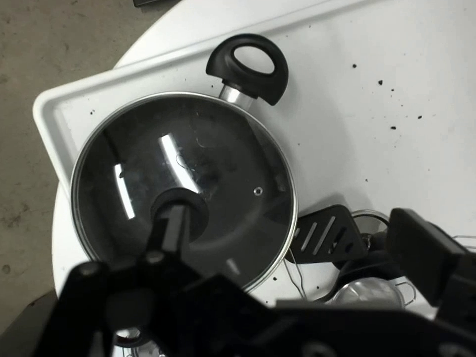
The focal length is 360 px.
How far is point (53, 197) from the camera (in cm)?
127.1
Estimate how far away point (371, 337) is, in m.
0.087
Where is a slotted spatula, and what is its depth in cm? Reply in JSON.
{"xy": [321, 235], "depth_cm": 47.4}
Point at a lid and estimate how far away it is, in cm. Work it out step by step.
Location: (217, 163)
Endpoints: (77, 162), (296, 207)
Apparent size = sqrt((296 - 77)**2 + (207 - 162)**2) = 224 px
True size ~ 23.9 cm
Distance = focal length * true size / apparent size = 360 * 23.9 / 224 = 38.4 cm
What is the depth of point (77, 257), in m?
0.524
